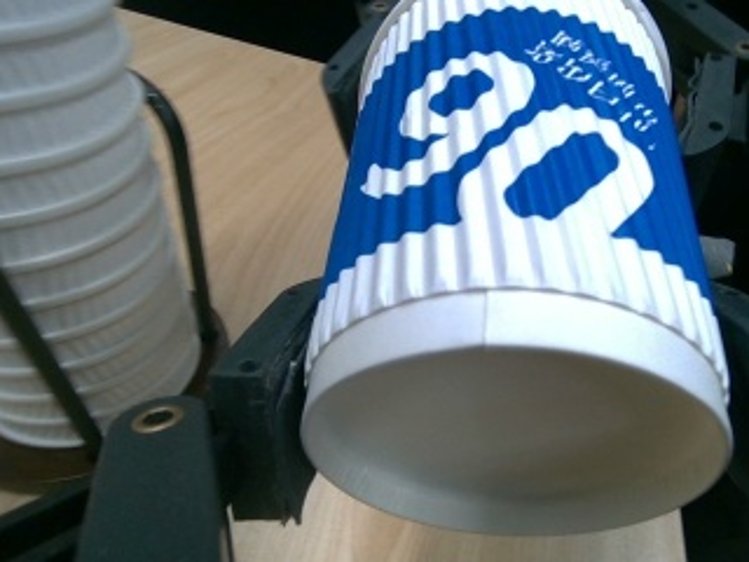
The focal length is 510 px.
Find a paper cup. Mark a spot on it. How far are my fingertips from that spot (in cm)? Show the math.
Where the fingertips would meet: pixel (495, 315), depth ≈ 11.4 cm
Paper cup: pixel (516, 413), depth ≈ 6.3 cm
Forward = object depth - fingertip depth = 6.3 - 11.4 = -5.1 cm
Right of the fingertips ≈ -0.2 cm
Down from the fingertips ≈ 0.9 cm
Total distance = √(forward² + right² + down²) = √((-5.1)² + (-0.2)² + 0.9²) = 5.2 cm
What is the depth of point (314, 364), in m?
0.07
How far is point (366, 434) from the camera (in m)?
0.07
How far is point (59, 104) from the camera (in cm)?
12.4
